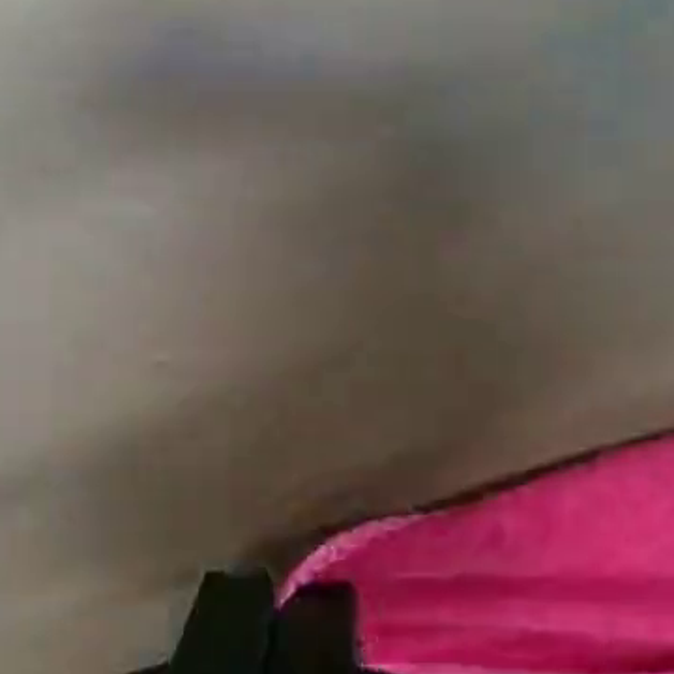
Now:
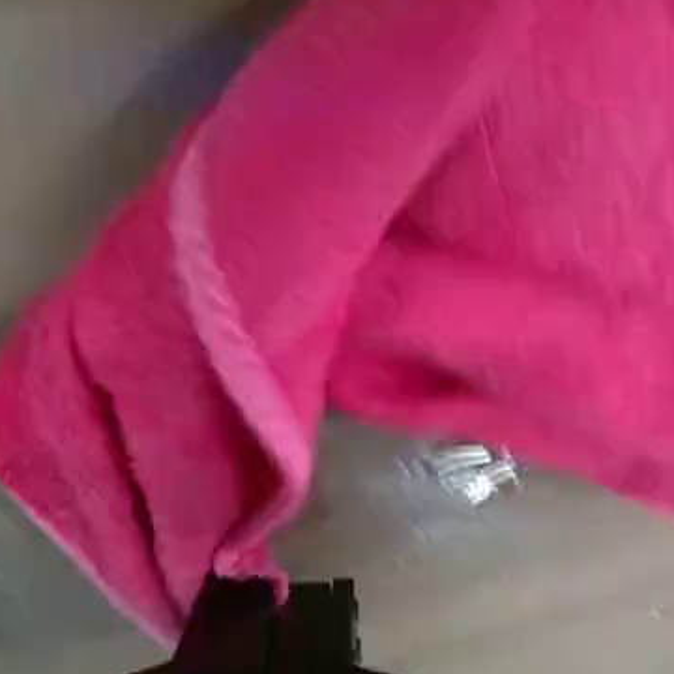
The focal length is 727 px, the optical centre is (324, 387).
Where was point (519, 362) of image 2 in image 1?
out of view
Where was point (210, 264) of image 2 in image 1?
out of view
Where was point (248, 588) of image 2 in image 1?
on the gripper
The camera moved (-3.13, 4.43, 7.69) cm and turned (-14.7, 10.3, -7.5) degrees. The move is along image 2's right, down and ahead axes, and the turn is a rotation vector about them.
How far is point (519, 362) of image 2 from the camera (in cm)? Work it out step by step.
Match in image 1: out of view, so can't triangulate
Depth by eye ~ 13.8 cm
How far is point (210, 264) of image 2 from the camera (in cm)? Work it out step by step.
Match in image 1: out of view, so can't triangulate
Depth by eye ~ 12.1 cm
